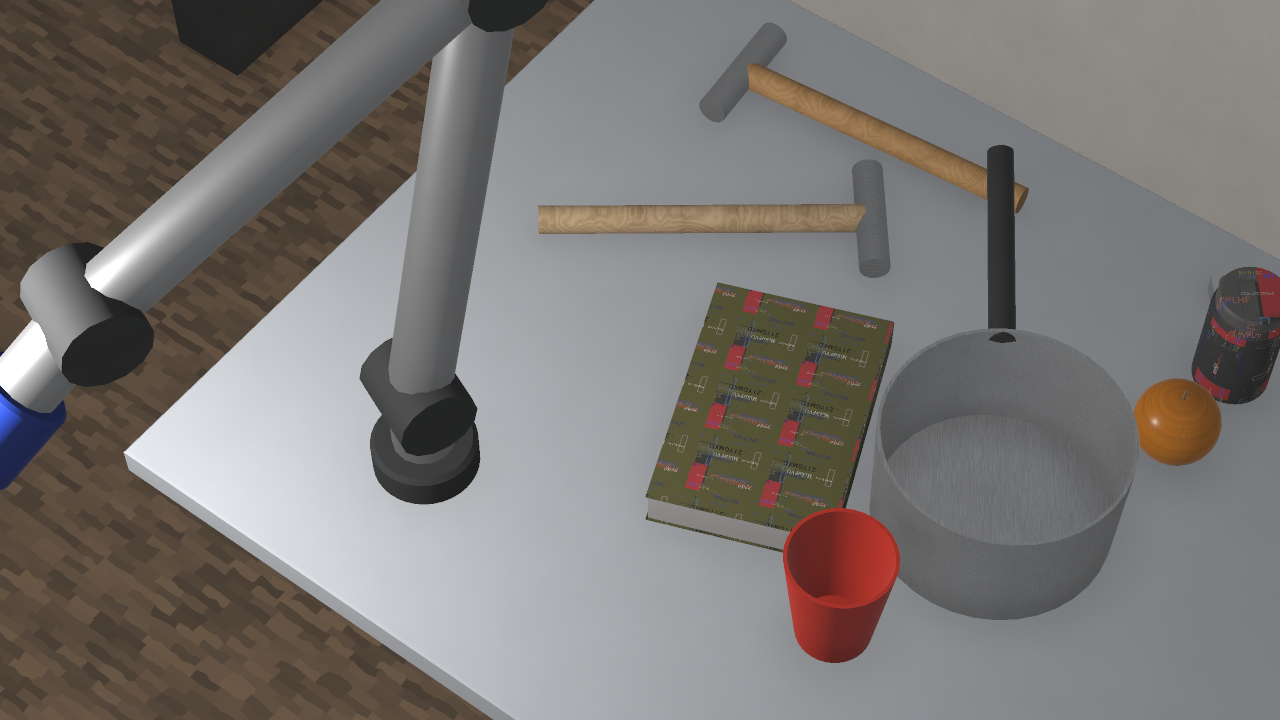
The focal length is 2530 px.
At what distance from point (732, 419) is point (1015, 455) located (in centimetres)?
23.2

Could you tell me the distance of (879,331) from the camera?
208.2 cm

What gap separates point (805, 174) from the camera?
2.23 metres

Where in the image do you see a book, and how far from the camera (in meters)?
(768, 417), 2.032 meters

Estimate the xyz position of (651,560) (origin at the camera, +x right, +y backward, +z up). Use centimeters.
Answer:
(0.9, -199.4, -15.8)

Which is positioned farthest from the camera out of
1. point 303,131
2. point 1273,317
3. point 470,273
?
point 1273,317

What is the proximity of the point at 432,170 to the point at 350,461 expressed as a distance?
37.0cm

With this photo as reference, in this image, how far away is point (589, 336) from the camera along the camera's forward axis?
2122mm

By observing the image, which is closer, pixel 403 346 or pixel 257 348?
pixel 403 346

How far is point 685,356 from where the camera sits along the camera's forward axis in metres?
2.11

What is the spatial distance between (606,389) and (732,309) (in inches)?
4.88

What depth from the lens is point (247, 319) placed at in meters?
3.16

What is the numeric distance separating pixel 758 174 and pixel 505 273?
0.805 ft

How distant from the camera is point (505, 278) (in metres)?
2.16

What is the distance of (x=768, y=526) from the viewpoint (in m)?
1.97

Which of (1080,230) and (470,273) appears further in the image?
(1080,230)

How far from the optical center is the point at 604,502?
2026 millimetres

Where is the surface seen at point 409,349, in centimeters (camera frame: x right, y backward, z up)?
(-17.3, -190.0, 0.8)
